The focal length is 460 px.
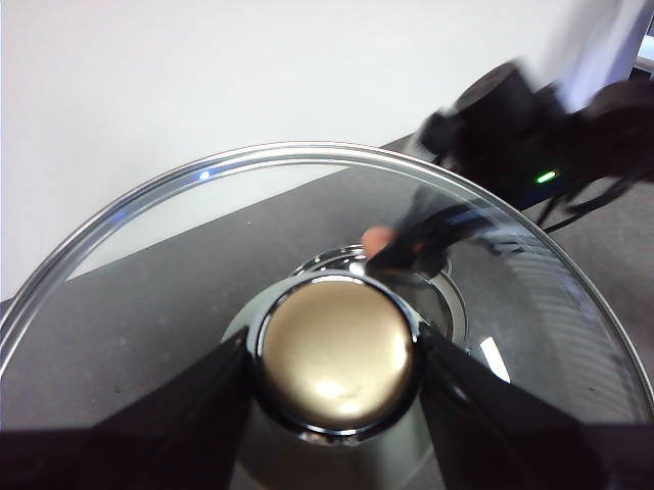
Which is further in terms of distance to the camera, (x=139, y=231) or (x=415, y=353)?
(x=139, y=231)

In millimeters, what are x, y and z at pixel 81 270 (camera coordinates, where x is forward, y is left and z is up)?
(830, 451, -44)

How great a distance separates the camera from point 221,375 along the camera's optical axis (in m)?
0.098

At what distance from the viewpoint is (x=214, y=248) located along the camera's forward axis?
2.828 ft

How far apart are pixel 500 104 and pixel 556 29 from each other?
1077 mm

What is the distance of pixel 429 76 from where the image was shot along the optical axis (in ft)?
3.395

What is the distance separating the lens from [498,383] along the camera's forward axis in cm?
9.4

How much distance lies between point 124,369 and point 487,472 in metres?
0.705

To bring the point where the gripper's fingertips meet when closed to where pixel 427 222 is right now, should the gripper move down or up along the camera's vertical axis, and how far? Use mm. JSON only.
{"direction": "up", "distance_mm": 44}

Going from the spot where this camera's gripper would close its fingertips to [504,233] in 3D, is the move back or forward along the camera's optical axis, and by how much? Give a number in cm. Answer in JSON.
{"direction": "forward", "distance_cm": 7.1}

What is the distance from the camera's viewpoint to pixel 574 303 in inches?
7.27

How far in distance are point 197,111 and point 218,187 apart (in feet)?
0.550

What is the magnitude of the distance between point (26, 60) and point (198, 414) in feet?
2.192

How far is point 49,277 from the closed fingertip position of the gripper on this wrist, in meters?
0.103

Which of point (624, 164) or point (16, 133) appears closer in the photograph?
point (624, 164)

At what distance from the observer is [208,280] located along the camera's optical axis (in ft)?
2.636

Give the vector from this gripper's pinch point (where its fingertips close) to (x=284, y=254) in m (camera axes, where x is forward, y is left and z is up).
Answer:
(0.704, 0.090, 0.010)

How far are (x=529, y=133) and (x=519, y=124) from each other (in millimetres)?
11

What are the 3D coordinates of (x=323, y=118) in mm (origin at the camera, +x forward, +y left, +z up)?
(934, 22, 256)

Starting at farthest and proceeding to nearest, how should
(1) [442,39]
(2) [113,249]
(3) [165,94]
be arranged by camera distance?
1. (1) [442,39]
2. (2) [113,249]
3. (3) [165,94]

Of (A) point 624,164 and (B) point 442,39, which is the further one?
(B) point 442,39

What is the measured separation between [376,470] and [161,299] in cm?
72.2

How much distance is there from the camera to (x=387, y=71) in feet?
3.146

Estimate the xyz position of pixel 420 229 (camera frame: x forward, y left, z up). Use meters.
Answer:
(0.351, -0.065, 0.012)

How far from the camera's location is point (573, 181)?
1.114 ft

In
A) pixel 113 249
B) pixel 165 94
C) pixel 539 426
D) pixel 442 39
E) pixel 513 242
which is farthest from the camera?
pixel 442 39

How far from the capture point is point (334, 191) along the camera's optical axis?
96.3cm
